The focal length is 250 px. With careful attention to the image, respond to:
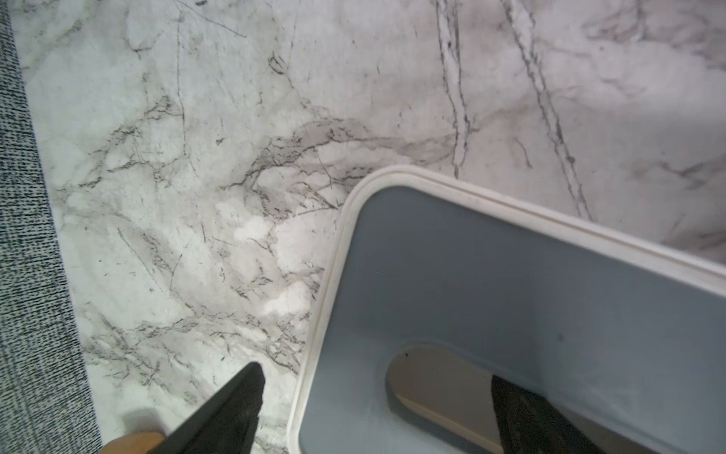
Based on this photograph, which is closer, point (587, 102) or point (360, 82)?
point (587, 102)

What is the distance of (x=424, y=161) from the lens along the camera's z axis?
121 millimetres

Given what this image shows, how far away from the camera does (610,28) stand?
0.095 m

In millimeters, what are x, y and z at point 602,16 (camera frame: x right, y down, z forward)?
(87, -76, 95)

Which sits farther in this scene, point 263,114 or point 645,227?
point 263,114

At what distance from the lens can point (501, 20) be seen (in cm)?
10.4

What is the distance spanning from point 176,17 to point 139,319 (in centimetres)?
20.0

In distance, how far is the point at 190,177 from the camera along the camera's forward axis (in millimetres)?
162

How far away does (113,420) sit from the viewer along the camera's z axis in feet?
0.763

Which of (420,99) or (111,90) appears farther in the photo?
(111,90)

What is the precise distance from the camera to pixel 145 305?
0.195 meters

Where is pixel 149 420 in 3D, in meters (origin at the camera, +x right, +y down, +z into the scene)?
(-0.190, 0.152, 0.217)

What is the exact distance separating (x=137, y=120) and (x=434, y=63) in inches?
7.46

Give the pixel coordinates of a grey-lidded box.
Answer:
(511, 299)

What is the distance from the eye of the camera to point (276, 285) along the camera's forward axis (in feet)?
0.518

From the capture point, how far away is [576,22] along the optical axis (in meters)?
0.098

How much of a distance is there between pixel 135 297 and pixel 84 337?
0.085 meters

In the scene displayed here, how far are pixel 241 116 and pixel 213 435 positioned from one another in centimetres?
14.0
